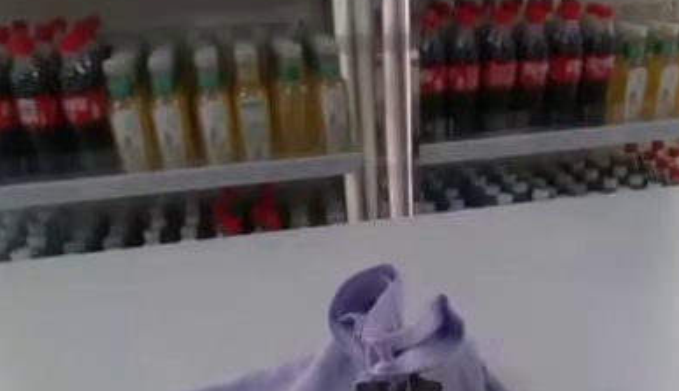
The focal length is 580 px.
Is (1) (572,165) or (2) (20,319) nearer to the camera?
(2) (20,319)

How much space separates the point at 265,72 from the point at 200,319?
71.8 cm

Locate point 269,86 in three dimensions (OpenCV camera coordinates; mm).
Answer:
(-127, -196, 1075)

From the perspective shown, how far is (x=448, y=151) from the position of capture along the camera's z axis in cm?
110.7

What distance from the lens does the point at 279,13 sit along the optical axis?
1.312 meters

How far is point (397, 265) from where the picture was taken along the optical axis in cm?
48.6

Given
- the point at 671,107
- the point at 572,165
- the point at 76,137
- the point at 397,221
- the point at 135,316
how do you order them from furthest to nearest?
the point at 572,165 → the point at 671,107 → the point at 76,137 → the point at 397,221 → the point at 135,316

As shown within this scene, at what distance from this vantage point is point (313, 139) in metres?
1.091

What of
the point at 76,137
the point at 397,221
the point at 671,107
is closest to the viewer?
the point at 397,221

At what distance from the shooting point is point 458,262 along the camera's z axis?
485mm

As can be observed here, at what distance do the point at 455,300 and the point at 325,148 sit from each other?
0.700 m

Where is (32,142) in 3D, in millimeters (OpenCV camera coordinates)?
(-521, -87, 1008)

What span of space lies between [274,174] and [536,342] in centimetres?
74.0

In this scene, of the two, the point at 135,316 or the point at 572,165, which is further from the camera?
the point at 572,165

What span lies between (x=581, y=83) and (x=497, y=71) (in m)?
0.194

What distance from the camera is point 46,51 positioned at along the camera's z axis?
0.982 m

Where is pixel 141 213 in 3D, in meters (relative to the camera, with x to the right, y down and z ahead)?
(-0.430, 0.040, 1.273)

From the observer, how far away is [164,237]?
1.154 m

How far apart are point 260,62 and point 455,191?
0.521m

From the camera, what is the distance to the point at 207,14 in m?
1.288

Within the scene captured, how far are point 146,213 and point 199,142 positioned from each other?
0.298 metres

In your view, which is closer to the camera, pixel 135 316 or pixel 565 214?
pixel 135 316

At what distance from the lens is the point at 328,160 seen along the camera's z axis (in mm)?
1068
